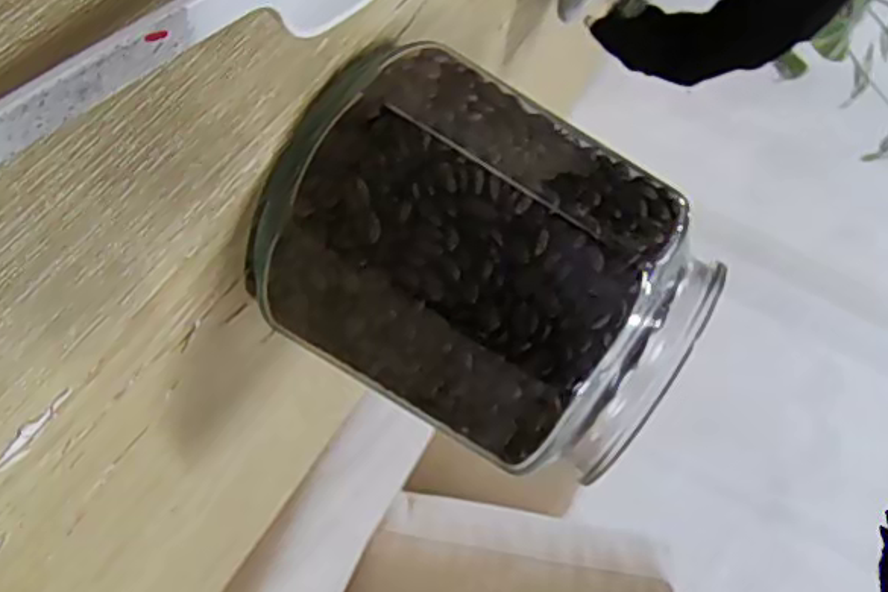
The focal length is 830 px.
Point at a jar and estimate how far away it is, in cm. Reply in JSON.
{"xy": [471, 263], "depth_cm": 25.4}
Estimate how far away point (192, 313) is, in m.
0.262
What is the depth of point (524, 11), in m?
0.424
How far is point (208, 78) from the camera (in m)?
0.196
